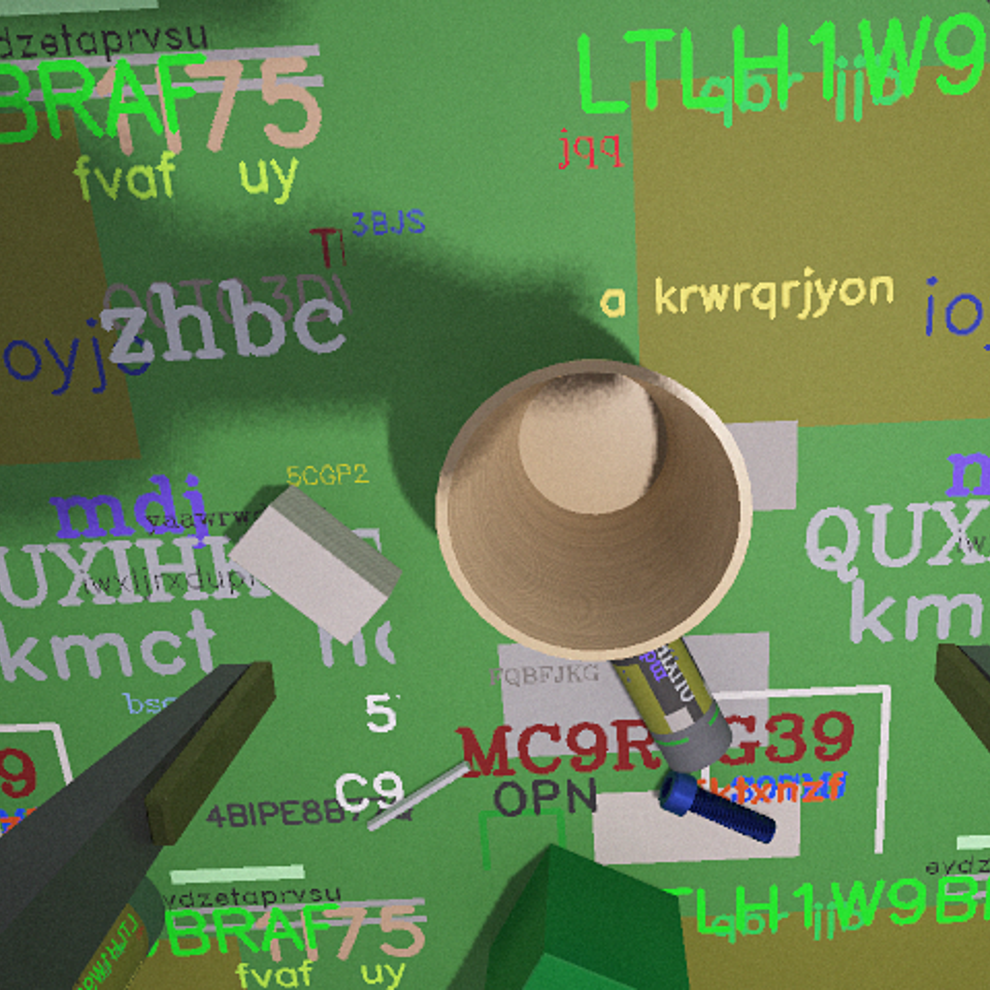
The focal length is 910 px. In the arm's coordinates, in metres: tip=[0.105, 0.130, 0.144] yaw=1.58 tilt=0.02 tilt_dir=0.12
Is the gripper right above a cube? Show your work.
Cube: at (588, 933)
Going straight down, the gripper lands at: (596, 402)
Offset right in the image: about -0.008 m
Offset up in the image: about -0.182 m
Image right, in the arm's axes = (cos(yaw), sin(yaw)) = (cos(1.58), sin(1.58)) = (-0.009, 1.000)
Image up, in the arm's axes = (-sin(yaw), cos(yaw)) = (-1.000, -0.009)
Move = offset right * image right + offset up * image up = -0.008 * (-0.009, 1.000) + (-0.182) * (-1.000, -0.009) = (0.182, -0.006) m
Target = tip + move = (0.105, 0.130) + (0.182, -0.006) = (0.287, 0.124) m
Length of the move = sqrt(0.182^2 + (-0.006)^2) = 0.182 m
Lined up (within 0.02 m)? 0.182 >= 0.02, so no
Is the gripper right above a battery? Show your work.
Battery: at (677, 706)
Going straight down, the gripper lands at: (596, 402)
Offset right in the image: about 0.025 m
Offset up in the image: about -0.101 m
Image right, in the arm's axes = (cos(yaw), sin(yaw)) = (cos(1.58), sin(1.58)) = (-0.009, 1.000)
Image up, in the arm's axes = (-sin(yaw), cos(yaw)) = (-1.000, -0.009)
Move = offset right * image right + offset up * image up = 0.025 * (-0.009, 1.000) + (-0.101) * (-1.000, -0.009) = (0.101, 0.026) m
Target = tip + move = (0.105, 0.130) + (0.101, 0.026) = (0.206, 0.156) m
Length of the move = sqrt(0.101^2 + 0.026^2) = 0.104 m
Lined up (within 0.02 m)? 0.104 >= 0.02, so no
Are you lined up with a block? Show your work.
Block: at (316, 564)
Going straight down, the gripper lands at: (596, 402)
Offset right in the image: about -0.091 m
Offset up in the image: about -0.046 m
Image right, in the arm's axes = (cos(yaw), sin(yaw)) = (cos(1.58), sin(1.58)) = (-0.009, 1.000)
Image up, in the arm's axes = (-sin(yaw), cos(yaw)) = (-1.000, -0.009)
Move = offset right * image right + offset up * image up = -0.091 * (-0.009, 1.000) + (-0.046) * (-1.000, -0.009) = (0.047, -0.091) m
Target = tip + move = (0.105, 0.130) + (0.047, -0.091) = (0.152, 0.039) m
Length of the move = sqrt(0.047^2 + (-0.091)^2) = 0.102 m
Lined up (within 0.02 m)? 0.102 >= 0.02, so no
